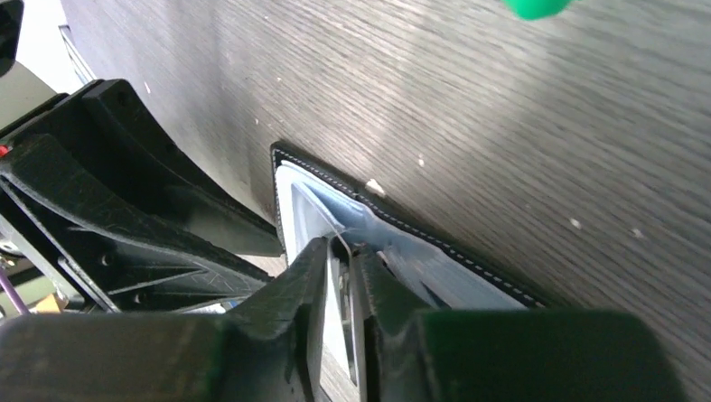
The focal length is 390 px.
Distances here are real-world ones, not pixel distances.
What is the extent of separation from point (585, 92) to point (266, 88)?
0.13 m

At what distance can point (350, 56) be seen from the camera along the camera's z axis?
123 mm

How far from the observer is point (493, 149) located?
97 mm

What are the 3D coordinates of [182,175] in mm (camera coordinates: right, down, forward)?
(-88, -13, 197)

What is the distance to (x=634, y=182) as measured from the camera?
0.249 ft

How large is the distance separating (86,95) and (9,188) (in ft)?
0.18

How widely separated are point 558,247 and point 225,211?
159 millimetres

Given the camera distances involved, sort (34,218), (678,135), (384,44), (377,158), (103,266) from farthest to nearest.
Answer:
(103,266), (34,218), (377,158), (384,44), (678,135)

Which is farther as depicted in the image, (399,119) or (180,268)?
(180,268)

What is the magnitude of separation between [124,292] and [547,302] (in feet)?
0.62

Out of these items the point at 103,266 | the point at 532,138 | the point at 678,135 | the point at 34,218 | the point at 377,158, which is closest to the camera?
the point at 678,135

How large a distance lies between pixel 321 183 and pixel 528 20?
0.314ft

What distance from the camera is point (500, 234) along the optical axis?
0.10 meters

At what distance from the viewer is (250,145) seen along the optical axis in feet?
0.69

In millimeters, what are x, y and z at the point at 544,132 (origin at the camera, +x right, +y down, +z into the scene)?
(41, -15, 86)

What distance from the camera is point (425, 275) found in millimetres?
125

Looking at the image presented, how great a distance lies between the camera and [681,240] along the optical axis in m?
0.07

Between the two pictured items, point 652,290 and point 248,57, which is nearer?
point 652,290

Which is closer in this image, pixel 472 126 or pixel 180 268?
pixel 472 126

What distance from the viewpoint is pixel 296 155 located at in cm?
17.0

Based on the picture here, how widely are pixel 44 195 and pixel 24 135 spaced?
2.9 centimetres

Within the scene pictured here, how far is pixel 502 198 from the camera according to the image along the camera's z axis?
10.0 cm

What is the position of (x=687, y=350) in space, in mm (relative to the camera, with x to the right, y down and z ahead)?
(67, 30, 80)
